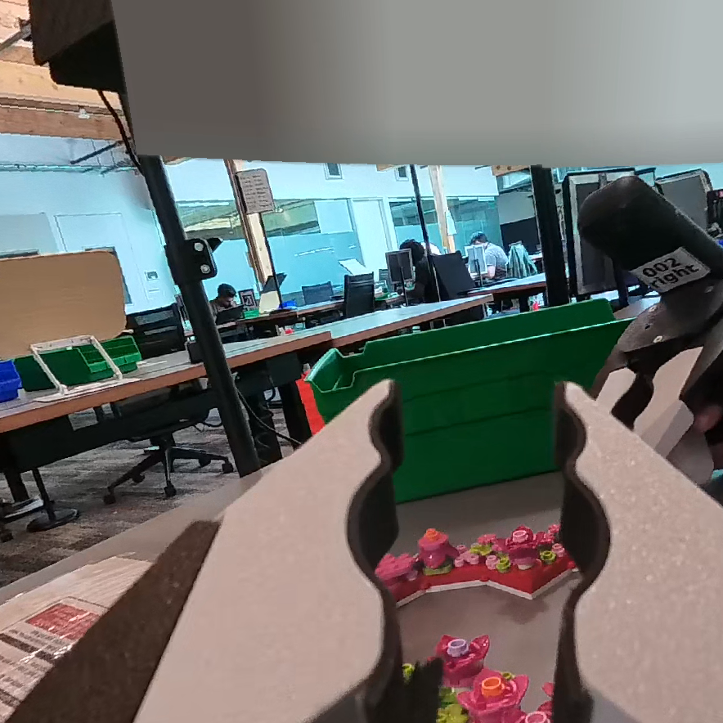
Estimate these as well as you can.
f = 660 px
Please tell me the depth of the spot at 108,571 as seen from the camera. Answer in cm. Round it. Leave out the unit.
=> 47
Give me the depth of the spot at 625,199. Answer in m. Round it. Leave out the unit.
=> 0.35
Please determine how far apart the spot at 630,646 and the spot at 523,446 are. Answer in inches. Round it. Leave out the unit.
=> 16
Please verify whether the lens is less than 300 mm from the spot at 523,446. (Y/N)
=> N
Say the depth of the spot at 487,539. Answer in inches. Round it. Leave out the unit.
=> 13
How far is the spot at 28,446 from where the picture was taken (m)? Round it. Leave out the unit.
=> 1.67
